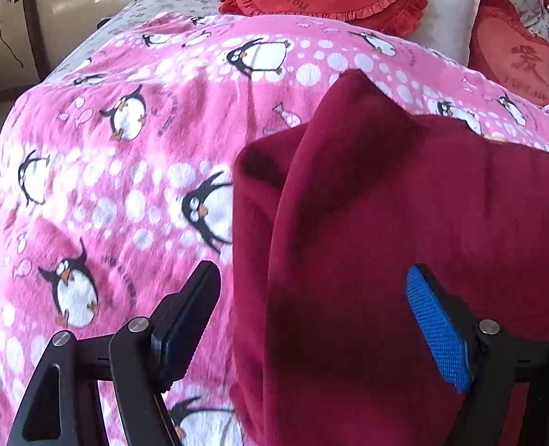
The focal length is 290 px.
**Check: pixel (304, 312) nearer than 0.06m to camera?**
Nope.

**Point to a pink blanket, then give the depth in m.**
(93, 150), 0.189m

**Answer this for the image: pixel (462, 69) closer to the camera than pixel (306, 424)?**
Nope.

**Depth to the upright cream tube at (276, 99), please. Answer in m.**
Can't see any upright cream tube.

